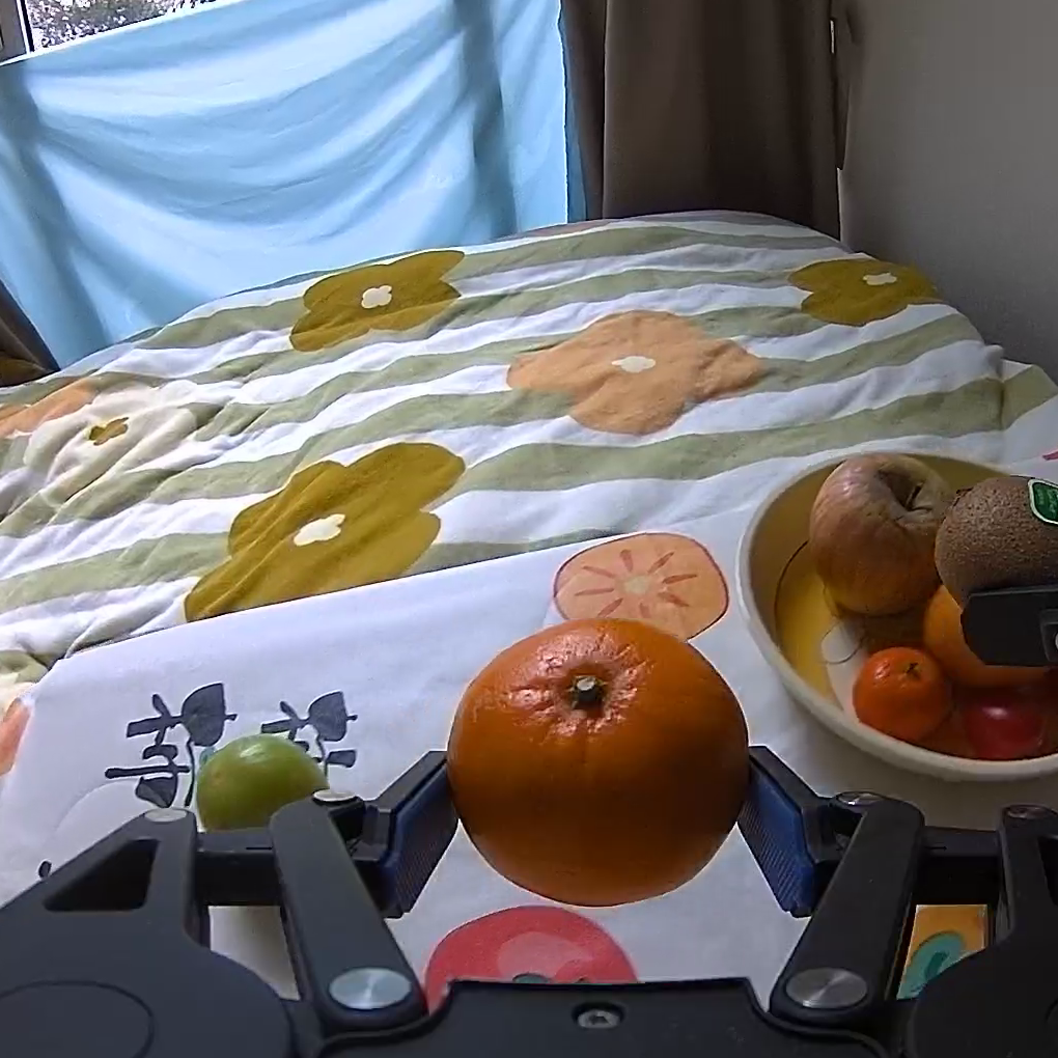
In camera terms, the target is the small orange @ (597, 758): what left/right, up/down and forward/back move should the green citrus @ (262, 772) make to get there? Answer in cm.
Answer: 12.2 to the right, then 3.9 up, then 13.7 back
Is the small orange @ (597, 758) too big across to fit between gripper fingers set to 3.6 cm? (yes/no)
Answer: yes
